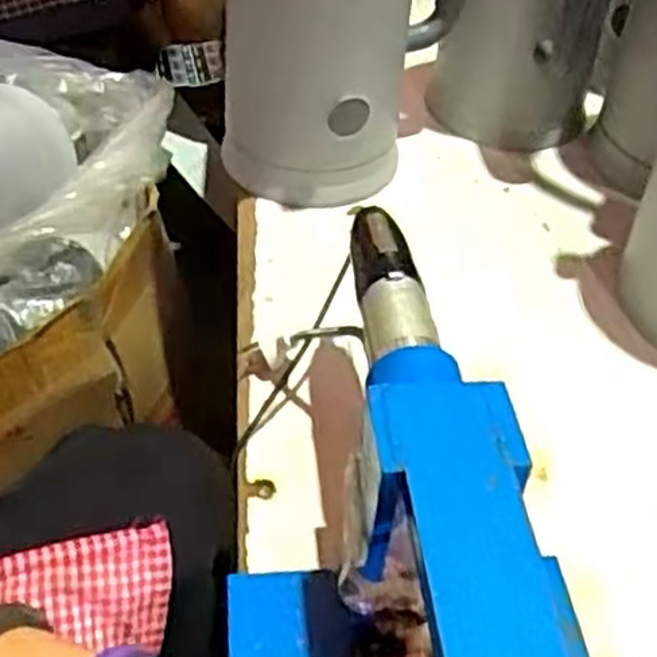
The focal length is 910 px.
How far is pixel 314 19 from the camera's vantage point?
2.398 ft

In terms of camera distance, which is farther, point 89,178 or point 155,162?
point 155,162

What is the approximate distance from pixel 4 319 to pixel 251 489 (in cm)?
35.6

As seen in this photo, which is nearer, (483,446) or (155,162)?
(483,446)

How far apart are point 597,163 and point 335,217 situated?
27.8 centimetres

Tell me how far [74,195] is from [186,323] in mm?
400

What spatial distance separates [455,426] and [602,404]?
280mm

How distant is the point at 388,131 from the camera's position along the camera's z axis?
2.617 feet

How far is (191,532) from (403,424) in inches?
11.17

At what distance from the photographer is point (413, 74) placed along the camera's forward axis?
99.6 centimetres

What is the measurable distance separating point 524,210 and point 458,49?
170 millimetres

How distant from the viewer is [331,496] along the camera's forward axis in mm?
603

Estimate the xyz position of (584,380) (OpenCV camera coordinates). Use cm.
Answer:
(19.3, 3.7, 69.0)

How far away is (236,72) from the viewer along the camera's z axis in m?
0.782

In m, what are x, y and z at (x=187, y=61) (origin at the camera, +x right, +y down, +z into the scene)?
(-0.212, -0.403, 1.324)

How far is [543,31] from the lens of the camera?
78.3 cm

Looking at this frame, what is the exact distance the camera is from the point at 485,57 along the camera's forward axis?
32.80 inches

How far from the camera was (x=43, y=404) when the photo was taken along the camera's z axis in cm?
85.0

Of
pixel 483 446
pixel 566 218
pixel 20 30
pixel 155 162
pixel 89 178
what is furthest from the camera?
pixel 20 30

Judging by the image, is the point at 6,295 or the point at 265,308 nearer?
the point at 265,308

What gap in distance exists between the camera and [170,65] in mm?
1341

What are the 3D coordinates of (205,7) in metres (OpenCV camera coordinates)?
(-0.183, -0.476, 1.292)

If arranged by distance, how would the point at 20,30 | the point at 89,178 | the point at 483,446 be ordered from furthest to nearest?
the point at 20,30
the point at 89,178
the point at 483,446
